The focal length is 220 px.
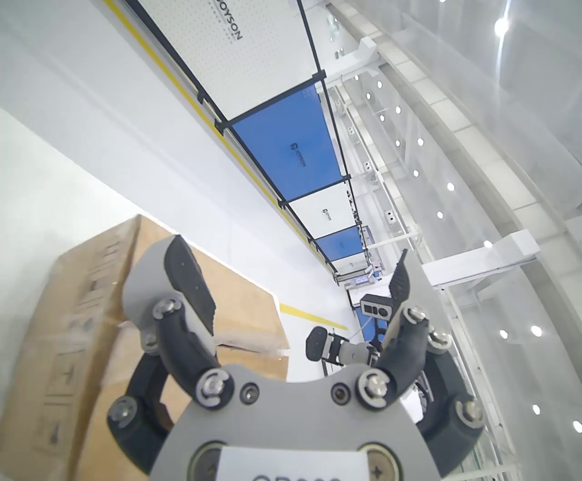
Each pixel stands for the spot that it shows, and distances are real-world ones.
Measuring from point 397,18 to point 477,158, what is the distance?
390.6cm

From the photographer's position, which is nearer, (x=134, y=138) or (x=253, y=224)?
(x=134, y=138)

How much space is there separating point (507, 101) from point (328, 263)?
438.3cm

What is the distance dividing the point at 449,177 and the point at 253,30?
5377 mm

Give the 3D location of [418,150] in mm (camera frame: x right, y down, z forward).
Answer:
(3280, -2405, 5677)

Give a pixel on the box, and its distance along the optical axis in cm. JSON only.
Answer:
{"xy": [68, 347], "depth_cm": 16.7}

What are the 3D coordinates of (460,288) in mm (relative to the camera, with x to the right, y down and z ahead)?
(4459, 1282, 5677)

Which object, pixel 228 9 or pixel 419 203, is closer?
pixel 228 9

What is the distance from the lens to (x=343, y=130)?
632.5 cm

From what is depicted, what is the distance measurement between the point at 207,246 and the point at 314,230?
94.85 inches

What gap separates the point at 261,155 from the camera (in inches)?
94.66

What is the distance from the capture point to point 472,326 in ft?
17.56

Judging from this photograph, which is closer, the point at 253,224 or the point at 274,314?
the point at 274,314

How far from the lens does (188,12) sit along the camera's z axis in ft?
4.32

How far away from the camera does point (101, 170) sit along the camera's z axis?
0.92 metres

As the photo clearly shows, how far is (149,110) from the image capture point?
1.27 meters

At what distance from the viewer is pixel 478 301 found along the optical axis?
5446mm

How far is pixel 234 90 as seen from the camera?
5.947ft
